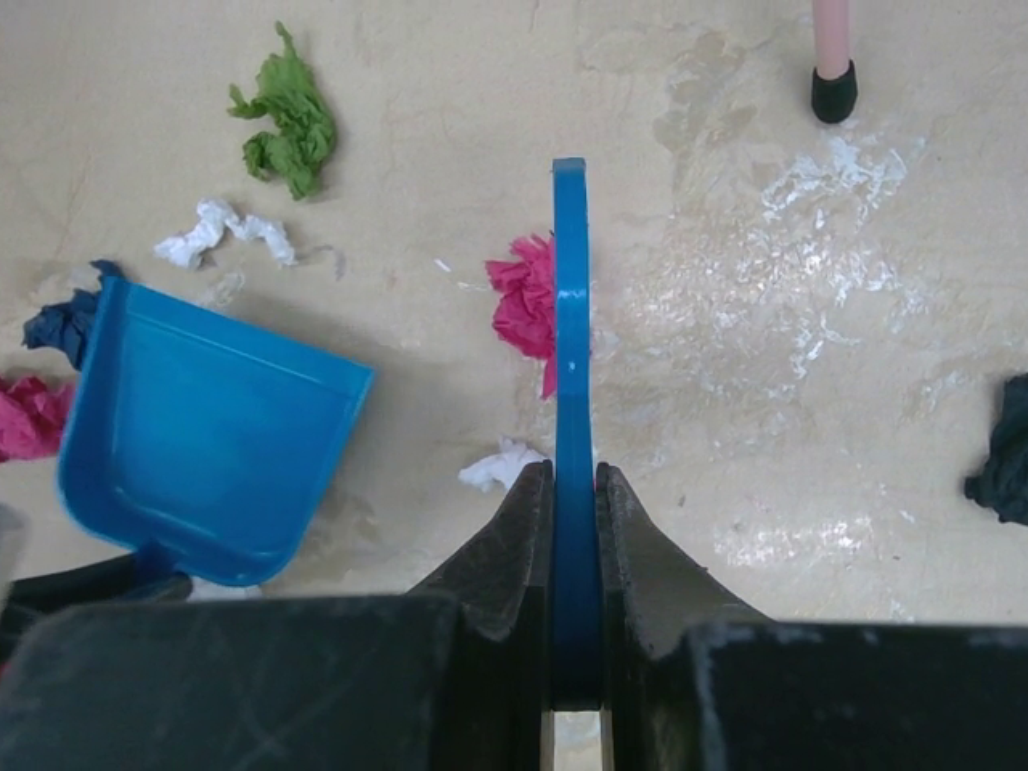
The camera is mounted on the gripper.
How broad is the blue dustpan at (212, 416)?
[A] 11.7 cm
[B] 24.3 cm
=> [A] 11.7 cm
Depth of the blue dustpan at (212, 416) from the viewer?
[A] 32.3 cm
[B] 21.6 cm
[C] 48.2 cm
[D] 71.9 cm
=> [A] 32.3 cm
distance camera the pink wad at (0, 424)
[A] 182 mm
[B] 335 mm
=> [B] 335 mm
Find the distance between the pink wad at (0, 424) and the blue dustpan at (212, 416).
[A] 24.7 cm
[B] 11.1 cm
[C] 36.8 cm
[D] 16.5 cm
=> [B] 11.1 cm
